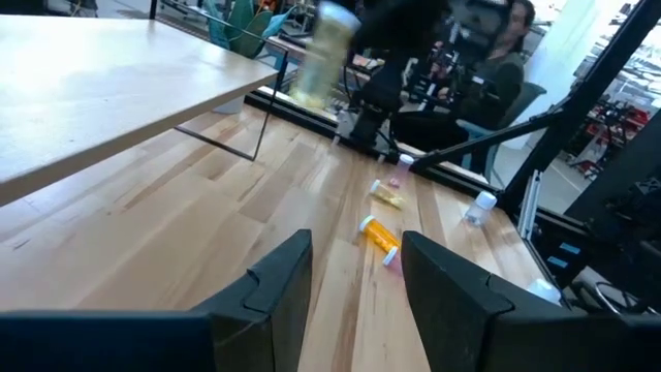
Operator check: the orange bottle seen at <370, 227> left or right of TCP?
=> right
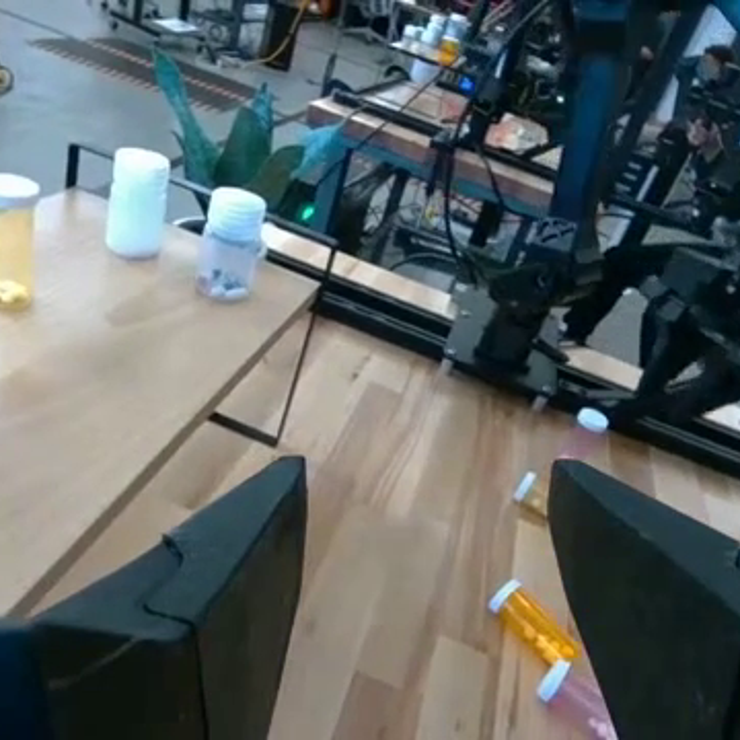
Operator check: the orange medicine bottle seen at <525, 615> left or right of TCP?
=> right
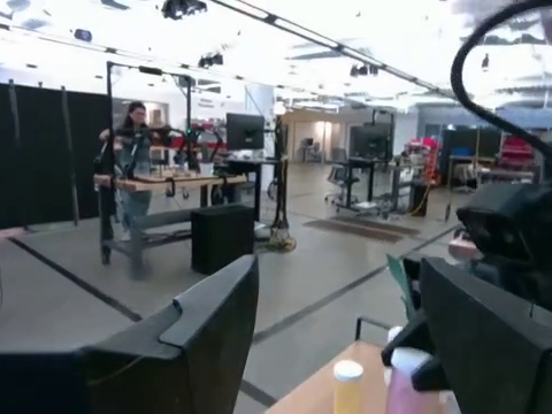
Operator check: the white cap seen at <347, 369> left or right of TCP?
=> right
